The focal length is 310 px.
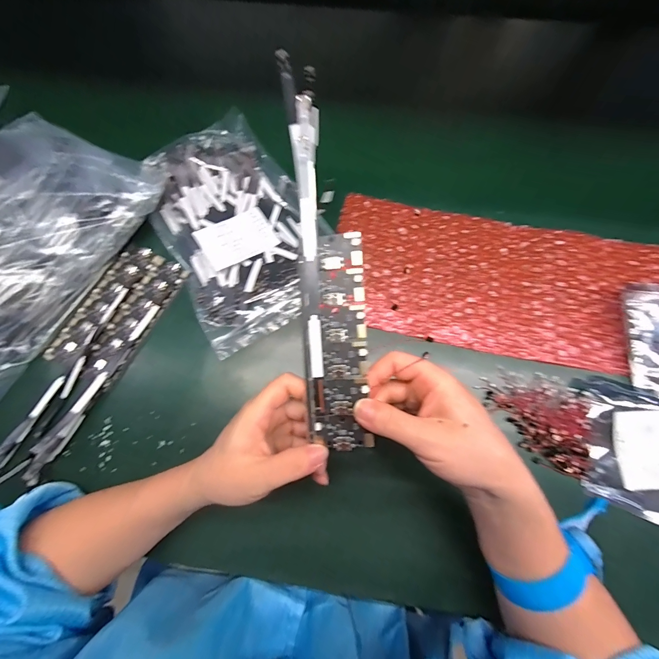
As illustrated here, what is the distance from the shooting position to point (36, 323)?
0.283m

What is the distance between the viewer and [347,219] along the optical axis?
12.33 inches

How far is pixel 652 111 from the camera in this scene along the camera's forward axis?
65.0cm

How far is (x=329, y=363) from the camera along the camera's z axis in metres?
0.191

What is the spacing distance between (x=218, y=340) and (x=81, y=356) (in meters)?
0.129

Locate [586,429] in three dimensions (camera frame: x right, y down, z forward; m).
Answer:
(0.206, 0.080, 0.247)

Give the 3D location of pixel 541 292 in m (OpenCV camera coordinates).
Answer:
(0.199, -0.035, 0.289)

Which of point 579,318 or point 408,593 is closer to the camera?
point 408,593

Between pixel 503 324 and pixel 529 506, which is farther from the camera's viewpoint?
pixel 503 324

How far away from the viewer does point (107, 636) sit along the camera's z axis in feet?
0.590

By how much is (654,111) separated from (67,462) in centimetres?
114.1

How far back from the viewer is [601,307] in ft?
0.929

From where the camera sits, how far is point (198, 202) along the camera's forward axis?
0.322 meters

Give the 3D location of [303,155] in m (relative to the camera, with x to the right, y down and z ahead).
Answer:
(-0.016, -0.106, 0.187)

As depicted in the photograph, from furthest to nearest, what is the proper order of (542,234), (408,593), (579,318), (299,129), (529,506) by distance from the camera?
(542,234)
(579,318)
(408,593)
(299,129)
(529,506)

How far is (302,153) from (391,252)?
0.471 feet

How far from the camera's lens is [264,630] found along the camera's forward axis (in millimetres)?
229

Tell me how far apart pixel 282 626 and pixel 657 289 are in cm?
43.1

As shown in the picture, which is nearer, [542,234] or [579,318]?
[579,318]

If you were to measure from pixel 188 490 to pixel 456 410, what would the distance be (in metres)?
0.171

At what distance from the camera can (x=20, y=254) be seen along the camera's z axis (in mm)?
275

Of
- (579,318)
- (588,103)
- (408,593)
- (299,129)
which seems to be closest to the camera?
(299,129)

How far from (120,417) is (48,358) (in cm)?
9.3
